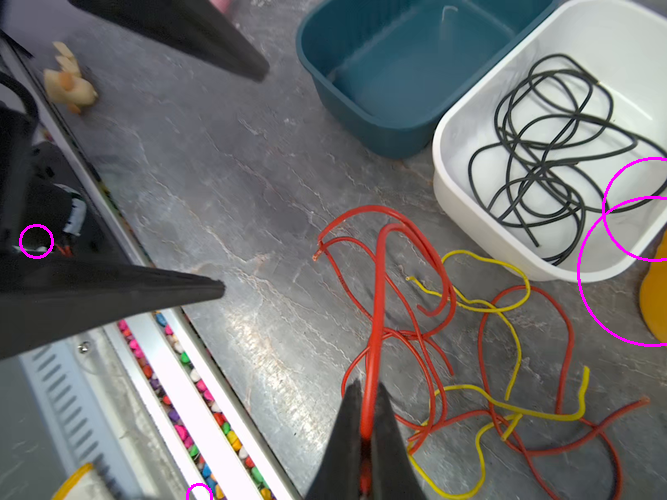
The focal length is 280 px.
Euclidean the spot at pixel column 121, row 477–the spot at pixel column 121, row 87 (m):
0.39
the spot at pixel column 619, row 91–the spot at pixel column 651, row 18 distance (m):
0.06
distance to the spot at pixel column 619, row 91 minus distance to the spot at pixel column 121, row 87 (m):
-0.12
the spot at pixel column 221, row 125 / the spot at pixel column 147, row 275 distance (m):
0.26
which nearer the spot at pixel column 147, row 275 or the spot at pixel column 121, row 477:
spot at pixel column 147, row 275
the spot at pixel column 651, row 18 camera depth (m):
0.21
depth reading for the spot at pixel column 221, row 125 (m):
0.33
